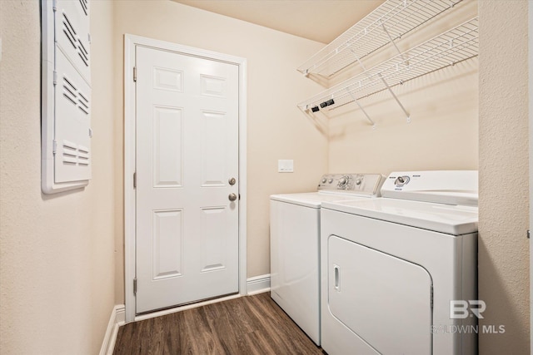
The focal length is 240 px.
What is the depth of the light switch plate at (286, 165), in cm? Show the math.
Endpoints: (277, 165), (293, 165)
True span ≈ 15.8 cm
Apparent span = 293 - 277 = 16 px
Distance from the camera = focal length * true span / apparent span = 240 * 15.8 / 16 = 237.0 cm
